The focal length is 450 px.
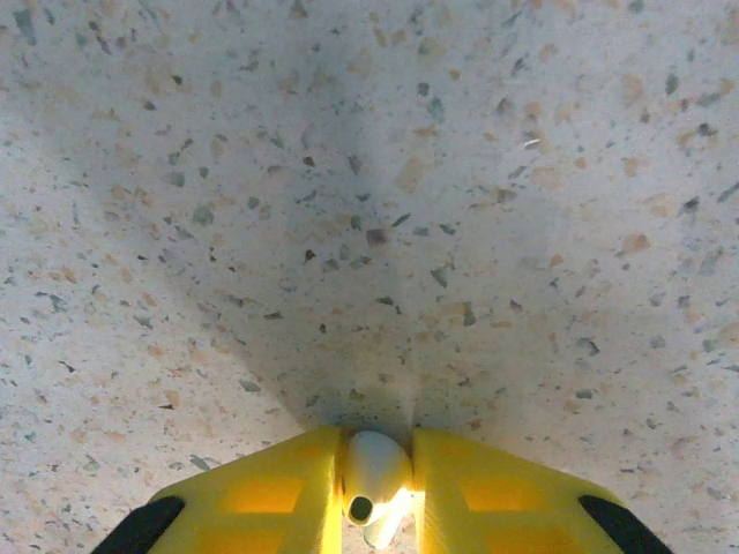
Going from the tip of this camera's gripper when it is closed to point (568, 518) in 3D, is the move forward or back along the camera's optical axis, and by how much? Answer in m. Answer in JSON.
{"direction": "back", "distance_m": 0.036}

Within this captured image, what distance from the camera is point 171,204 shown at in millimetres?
75

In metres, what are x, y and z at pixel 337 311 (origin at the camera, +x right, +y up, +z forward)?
(-0.006, -0.005, 0.081)

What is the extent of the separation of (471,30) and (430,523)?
0.070 meters

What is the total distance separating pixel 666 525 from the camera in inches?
3.75

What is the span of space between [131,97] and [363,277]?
0.046 metres

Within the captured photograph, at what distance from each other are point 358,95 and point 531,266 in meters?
0.038

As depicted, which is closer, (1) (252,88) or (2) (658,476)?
(1) (252,88)

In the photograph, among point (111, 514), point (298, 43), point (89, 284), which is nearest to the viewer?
point (298, 43)

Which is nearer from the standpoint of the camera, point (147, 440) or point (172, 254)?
point (172, 254)

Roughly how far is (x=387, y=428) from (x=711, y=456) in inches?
2.48

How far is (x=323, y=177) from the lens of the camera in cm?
7.1

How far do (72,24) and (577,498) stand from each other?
0.098 metres

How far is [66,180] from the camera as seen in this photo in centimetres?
7.5

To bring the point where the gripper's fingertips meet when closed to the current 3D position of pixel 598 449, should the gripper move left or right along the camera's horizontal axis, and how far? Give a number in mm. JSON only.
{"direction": "right", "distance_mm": 43}

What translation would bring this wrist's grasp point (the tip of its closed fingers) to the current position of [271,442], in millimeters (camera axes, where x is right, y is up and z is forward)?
(-23, 0, 3)

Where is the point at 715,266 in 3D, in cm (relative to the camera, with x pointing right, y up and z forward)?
(5.4, 0.2, 7.1)

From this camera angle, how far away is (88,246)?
8.0 cm

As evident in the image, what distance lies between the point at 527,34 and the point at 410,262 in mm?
37

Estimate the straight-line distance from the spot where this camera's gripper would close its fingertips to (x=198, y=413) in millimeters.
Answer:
38

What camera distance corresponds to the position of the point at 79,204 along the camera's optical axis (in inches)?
3.02

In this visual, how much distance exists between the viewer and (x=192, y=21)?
6.3 cm

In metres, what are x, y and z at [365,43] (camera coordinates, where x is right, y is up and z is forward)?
(-0.001, 0.033, 0.062)

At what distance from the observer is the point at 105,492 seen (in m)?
0.108

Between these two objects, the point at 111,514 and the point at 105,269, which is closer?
the point at 105,269

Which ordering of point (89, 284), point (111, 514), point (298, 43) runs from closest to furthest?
point (298, 43)
point (89, 284)
point (111, 514)

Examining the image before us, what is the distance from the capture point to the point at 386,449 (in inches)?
3.46
